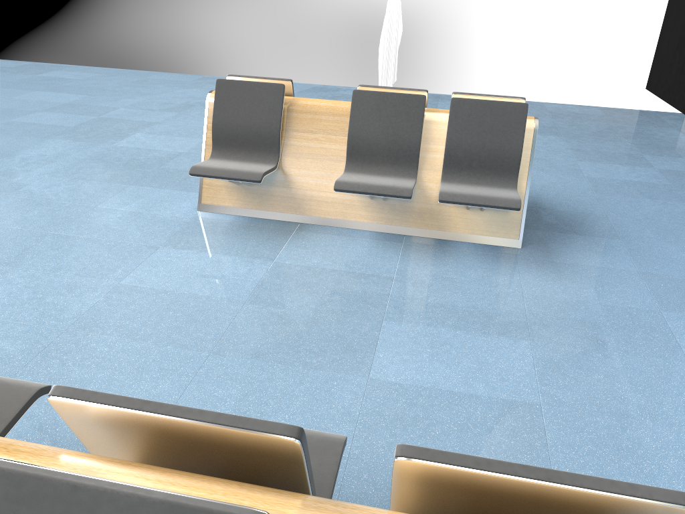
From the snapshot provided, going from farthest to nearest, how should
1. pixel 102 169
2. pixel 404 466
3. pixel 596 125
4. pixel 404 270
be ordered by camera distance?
pixel 596 125 > pixel 102 169 > pixel 404 270 > pixel 404 466

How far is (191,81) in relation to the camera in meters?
8.83

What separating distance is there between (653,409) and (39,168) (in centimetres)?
478

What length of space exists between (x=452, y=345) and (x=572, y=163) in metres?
3.64

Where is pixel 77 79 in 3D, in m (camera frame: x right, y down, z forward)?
(-3.86, -2.59, 8.64)

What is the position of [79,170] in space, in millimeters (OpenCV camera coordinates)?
(-2200, -720, 4971)

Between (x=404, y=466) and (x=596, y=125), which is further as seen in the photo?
(x=596, y=125)

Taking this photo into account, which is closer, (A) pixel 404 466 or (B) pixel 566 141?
(A) pixel 404 466

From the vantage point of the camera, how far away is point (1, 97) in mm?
7356

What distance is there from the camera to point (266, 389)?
2.52m

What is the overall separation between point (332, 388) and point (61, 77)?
802 centimetres

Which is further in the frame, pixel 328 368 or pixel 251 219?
pixel 251 219

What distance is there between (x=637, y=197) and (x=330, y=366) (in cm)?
356

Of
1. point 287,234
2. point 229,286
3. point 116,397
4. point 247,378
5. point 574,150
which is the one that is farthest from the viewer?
point 574,150

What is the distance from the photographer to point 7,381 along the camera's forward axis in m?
1.87

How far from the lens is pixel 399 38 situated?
4936 millimetres

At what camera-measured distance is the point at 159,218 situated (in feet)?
13.6

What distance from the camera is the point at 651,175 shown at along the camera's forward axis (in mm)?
5561

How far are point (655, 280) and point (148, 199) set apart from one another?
351 cm

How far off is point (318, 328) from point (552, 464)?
1249 millimetres

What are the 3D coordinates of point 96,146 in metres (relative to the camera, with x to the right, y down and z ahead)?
(-2.34, -1.05, 5.64)

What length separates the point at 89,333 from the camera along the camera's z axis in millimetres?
2837

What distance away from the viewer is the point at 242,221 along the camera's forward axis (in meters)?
4.14
